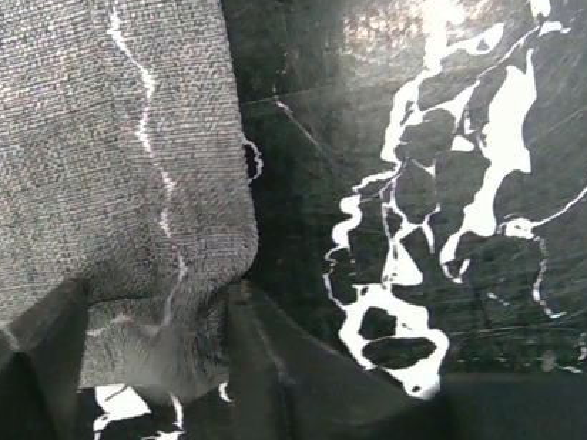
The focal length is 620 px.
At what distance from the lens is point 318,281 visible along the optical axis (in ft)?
0.498

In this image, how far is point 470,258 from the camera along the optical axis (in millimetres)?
151

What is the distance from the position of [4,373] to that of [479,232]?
106mm

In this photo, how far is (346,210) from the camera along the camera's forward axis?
0.143 meters

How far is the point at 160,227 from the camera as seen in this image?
5.52 inches

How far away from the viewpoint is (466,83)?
0.426 ft

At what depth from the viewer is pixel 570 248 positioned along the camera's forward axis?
15.1cm

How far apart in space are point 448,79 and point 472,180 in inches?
0.94

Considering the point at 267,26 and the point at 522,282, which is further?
the point at 522,282

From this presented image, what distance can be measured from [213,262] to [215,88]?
0.140 ft

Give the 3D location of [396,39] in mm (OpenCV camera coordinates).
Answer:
(19, -35, 124)

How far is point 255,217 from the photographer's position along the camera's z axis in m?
0.142

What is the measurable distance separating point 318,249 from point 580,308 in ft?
0.212

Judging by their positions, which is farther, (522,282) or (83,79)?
(522,282)

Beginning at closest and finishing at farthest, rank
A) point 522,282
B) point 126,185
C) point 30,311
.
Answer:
point 30,311
point 126,185
point 522,282

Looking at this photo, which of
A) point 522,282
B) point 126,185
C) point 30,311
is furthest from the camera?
point 522,282

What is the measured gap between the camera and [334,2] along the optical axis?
120mm

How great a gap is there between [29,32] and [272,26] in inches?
1.91

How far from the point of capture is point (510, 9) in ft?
0.405

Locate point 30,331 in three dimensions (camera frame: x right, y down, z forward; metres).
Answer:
(-0.045, 0.019, 0.101)

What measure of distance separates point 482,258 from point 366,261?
26mm

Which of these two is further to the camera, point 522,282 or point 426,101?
point 522,282

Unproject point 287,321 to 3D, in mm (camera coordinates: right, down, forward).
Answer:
(-2, 18, 112)
